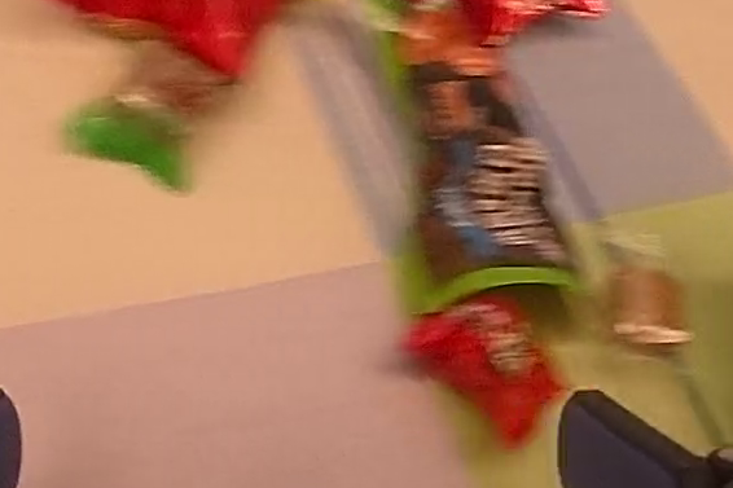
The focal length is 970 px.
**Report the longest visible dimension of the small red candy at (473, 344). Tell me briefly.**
Best guess, 3.2 cm.

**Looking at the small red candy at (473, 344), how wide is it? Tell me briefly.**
Roughly 2.2 cm.

